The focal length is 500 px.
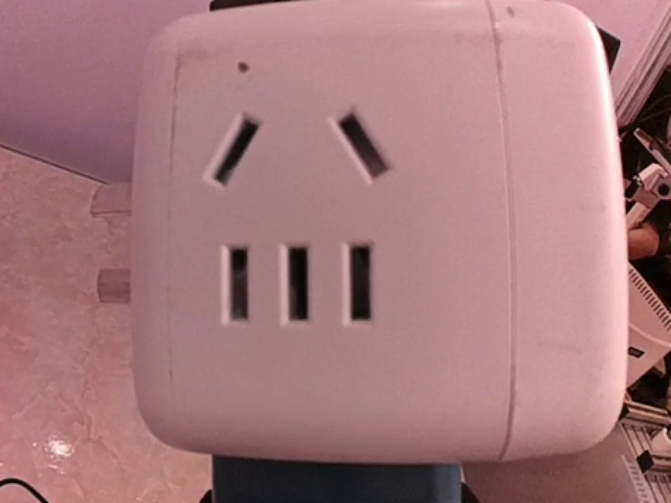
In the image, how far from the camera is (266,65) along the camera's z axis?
5.6 cm

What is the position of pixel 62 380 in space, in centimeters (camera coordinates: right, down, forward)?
(-24.6, 11.6, 39.5)

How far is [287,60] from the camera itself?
0.056 m

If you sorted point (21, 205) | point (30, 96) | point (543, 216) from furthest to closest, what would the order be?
point (30, 96)
point (21, 205)
point (543, 216)

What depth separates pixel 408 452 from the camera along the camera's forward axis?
0.053 metres

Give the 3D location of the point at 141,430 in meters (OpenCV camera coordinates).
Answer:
(-0.170, 0.156, 0.397)

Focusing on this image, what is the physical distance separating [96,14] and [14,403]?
1.734 feet

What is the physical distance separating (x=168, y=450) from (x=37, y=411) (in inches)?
4.74

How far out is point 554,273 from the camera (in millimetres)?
52

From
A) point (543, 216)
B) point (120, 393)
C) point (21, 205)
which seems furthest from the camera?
point (21, 205)

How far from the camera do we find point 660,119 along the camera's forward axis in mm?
670

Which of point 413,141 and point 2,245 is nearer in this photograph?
point 413,141

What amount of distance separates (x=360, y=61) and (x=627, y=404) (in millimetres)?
899

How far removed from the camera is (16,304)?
431mm

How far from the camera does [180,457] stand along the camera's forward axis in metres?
0.393

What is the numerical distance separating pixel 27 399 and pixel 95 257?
21.3 centimetres

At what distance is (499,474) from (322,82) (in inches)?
23.00

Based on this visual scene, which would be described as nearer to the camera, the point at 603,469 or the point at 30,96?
the point at 603,469

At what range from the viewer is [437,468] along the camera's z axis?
0.237 feet

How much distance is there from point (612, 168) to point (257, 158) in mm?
41

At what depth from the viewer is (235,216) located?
0.056 metres

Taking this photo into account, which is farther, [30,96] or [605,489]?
[30,96]

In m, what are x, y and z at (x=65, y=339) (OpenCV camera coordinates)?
(-0.261, 0.085, 0.430)
